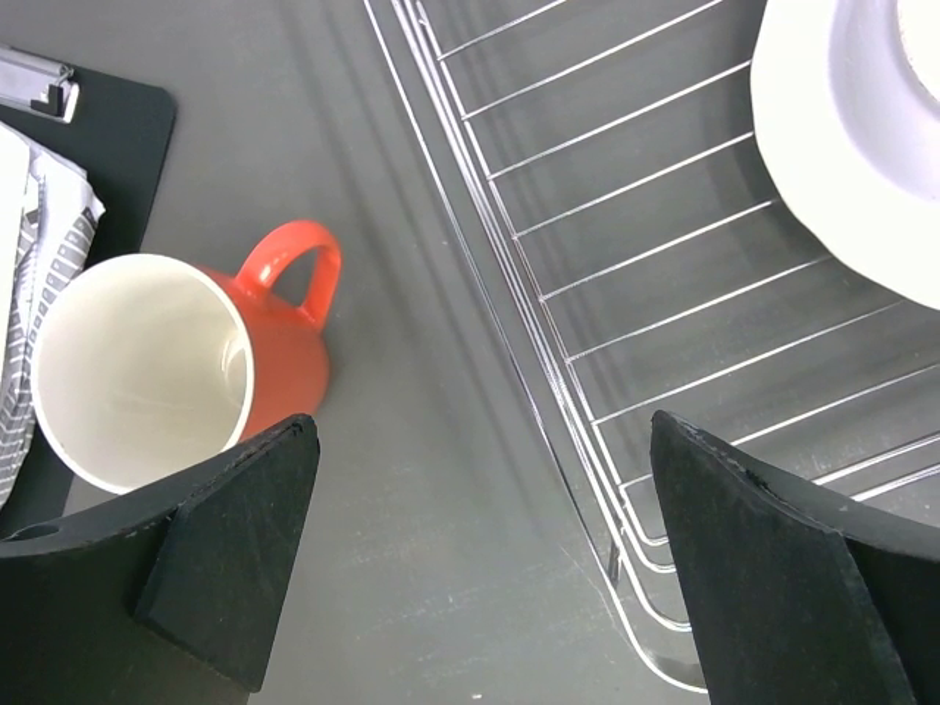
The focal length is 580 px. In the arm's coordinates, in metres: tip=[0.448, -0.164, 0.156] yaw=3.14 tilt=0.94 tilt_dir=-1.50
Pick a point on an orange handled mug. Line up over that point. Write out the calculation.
Orange handled mug: at (168, 360)
Spot straight below the gripper: (511, 410)
Offset right in the picture ≈ -0.151 m
Offset up in the picture ≈ 0.023 m
Picture right, in the arm's axes = (cos(yaw), sin(yaw)) = (cos(3.14), sin(3.14)) = (-1.000, 0.002)
Picture up, in the arm's axes = (-sin(yaw), cos(yaw)) = (-0.002, -1.000)
Move = offset right × picture right + offset up × picture up = -0.151 × (-1.000, 0.002) + 0.023 × (-0.002, -1.000) = (0.151, -0.023) m
Goal = tip + move = (0.448, -0.164) + (0.151, -0.023) = (0.599, -0.187) m
Length of the move = √(0.151² + (-0.023)²) = 0.153 m
Lined up to begin with (within 0.02 m)? 0.153 ≥ 0.02, so no
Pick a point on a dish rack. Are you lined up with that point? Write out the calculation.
Dish rack: at (654, 270)
Spot straight below the gripper: (511, 410)
Offset right in the picture ≈ 0.069 m
Offset up in the picture ≈ 0.066 m
Picture right, in the arm's axes = (cos(yaw), sin(yaw)) = (cos(3.14), sin(3.14)) = (-1.000, 0.002)
Picture up, in the arm's axes = (-sin(yaw), cos(yaw)) = (-0.002, -1.000)
Move = offset right × picture right + offset up × picture up = 0.069 × (-1.000, 0.002) + 0.066 × (-0.002, -1.000) = (-0.069, -0.066) m
Goal = tip + move = (0.448, -0.164) + (-0.069, -0.066) = (0.379, -0.230) m
Length of the move = √((-0.069)² + (-0.066)²) = 0.095 m
Lined up (within 0.02 m)? 0.095 ≥ 0.02, so no
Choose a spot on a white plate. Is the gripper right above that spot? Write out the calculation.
White plate: at (846, 110)
Spot straight below the gripper: (511, 410)
Offset right in the picture ≈ 0.142 m
Offset up in the picture ≈ 0.124 m
Picture right, in the arm's axes = (cos(yaw), sin(yaw)) = (cos(3.14), sin(3.14)) = (-1.000, 0.002)
Picture up, in the arm's axes = (-sin(yaw), cos(yaw)) = (-0.002, -1.000)
Move = offset right × picture right + offset up × picture up = 0.142 × (-1.000, 0.002) + 0.124 × (-0.002, -1.000) = (-0.142, -0.124) m
Goal = tip + move = (0.448, -0.164) + (-0.142, -0.124) = (0.306, -0.288) m
Length of the move = √((-0.142)² + (-0.124)²) = 0.189 m
Lined up (within 0.02 m)? 0.189 ≥ 0.02, so no
